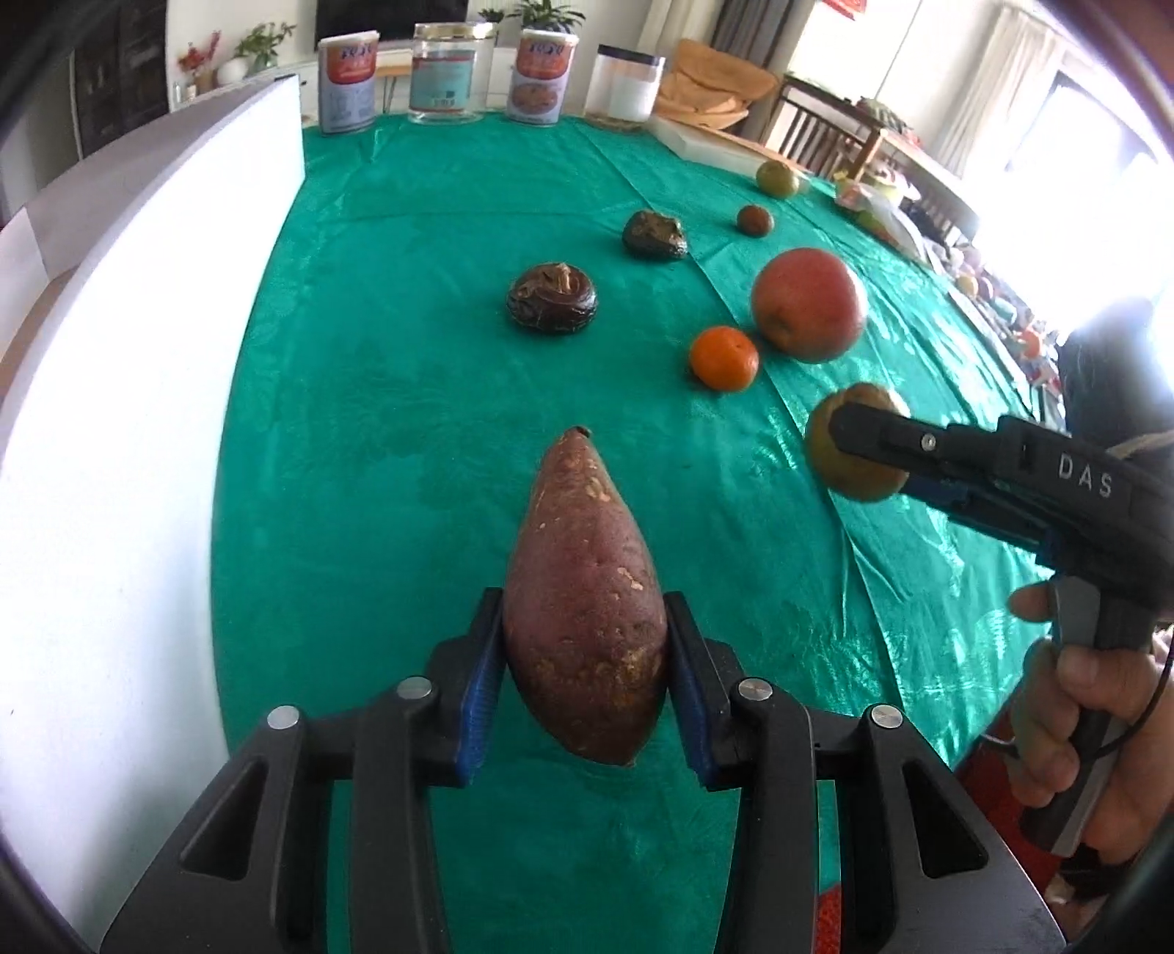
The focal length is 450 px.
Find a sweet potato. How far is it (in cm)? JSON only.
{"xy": [587, 607], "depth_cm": 9.0}
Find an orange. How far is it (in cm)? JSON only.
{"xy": [724, 358], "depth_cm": 18.8}
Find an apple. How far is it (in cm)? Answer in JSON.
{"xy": [806, 303], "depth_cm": 19.5}
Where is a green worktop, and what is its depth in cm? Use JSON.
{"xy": [409, 382], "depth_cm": 17.1}
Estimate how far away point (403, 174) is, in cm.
27.1
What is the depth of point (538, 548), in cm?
10.3
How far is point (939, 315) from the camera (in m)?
0.38
